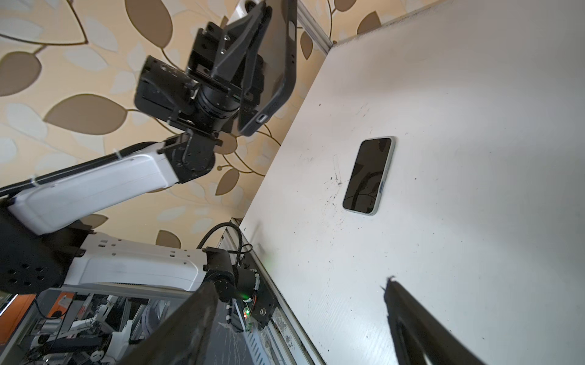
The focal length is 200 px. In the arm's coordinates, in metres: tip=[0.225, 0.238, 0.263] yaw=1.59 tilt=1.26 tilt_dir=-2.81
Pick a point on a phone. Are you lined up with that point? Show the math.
Phone: at (376, 148)
Going straight down, the gripper lands at: (449, 327)
Offset right in the picture: about -0.012 m
Offset up in the picture: about 0.276 m
Picture right, in the arm's axes = (cos(yaw), sin(yaw)) = (cos(1.59), sin(1.59)) = (-0.019, 1.000)
Picture up, in the arm's axes = (-sin(yaw), cos(yaw)) = (-1.000, -0.019)
Move = offset right * picture right + offset up * picture up = -0.012 * (-0.019, 1.000) + 0.276 * (-1.000, -0.019) = (-0.276, -0.017) m
Goal = tip + move = (0.225, 0.238) + (-0.276, -0.017) = (-0.051, 0.221) m
Length of the move = sqrt((-0.276)^2 + (-0.017)^2) = 0.277 m
Lined up (within 0.02 m)? 0.277 >= 0.02, so no
